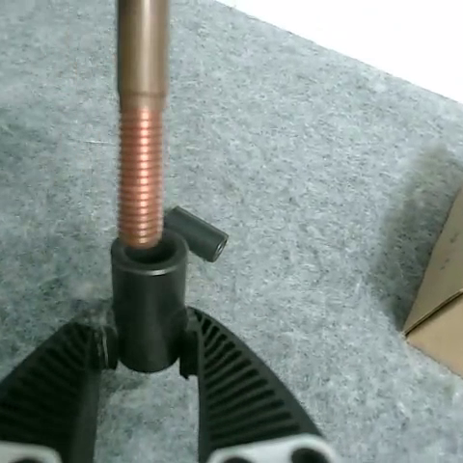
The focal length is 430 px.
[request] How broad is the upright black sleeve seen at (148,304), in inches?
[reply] 0.7 inches.
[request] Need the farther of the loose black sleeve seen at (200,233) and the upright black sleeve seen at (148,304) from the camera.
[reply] The loose black sleeve.
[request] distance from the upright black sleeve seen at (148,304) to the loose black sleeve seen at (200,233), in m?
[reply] 0.134 metres.
